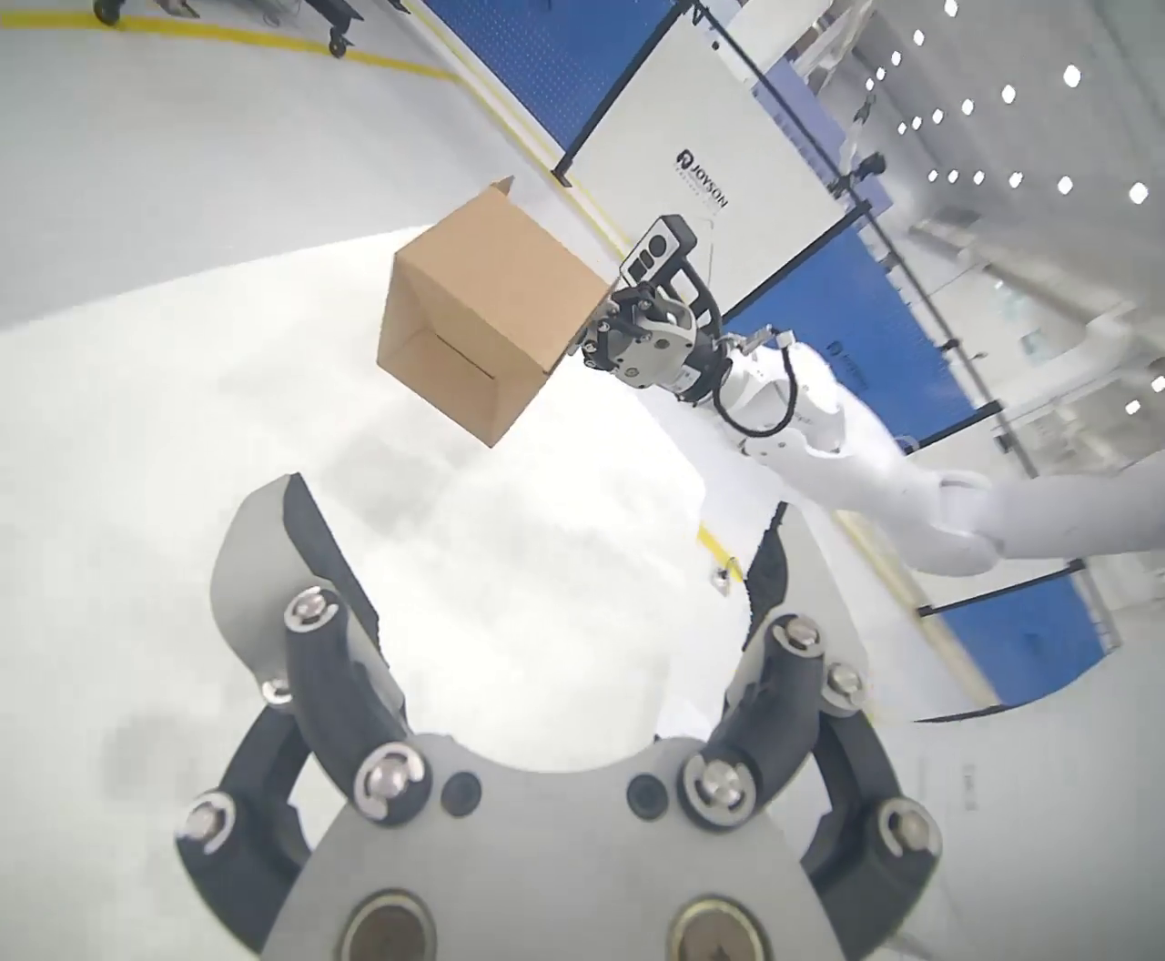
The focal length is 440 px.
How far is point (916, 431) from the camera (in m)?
2.782
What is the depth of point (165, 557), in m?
0.249
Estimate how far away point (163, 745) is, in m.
0.211
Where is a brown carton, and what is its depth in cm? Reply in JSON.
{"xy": [487, 305], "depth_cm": 18.5}
